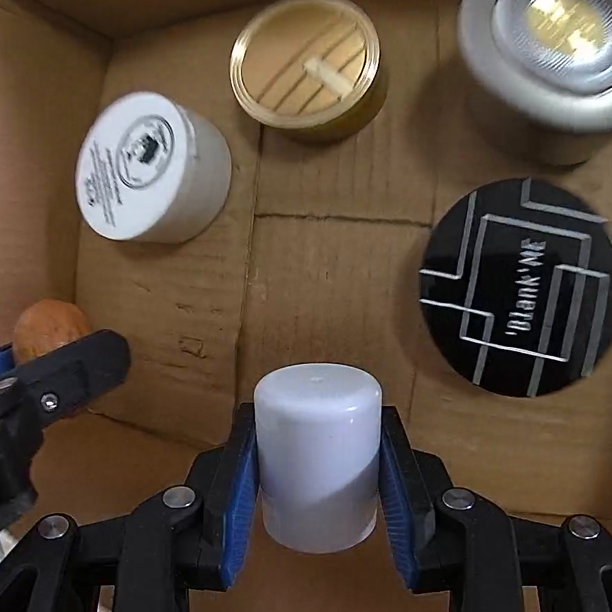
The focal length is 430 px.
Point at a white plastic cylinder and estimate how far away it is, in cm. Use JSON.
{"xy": [317, 460], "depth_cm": 9.0}
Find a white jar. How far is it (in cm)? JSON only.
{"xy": [145, 178], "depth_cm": 15.4}
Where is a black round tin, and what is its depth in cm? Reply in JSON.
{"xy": [520, 288], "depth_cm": 12.3}
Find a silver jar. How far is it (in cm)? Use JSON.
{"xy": [558, 61], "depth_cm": 8.8}
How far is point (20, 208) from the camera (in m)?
0.177
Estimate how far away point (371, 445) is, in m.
0.095
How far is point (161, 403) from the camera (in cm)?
20.5
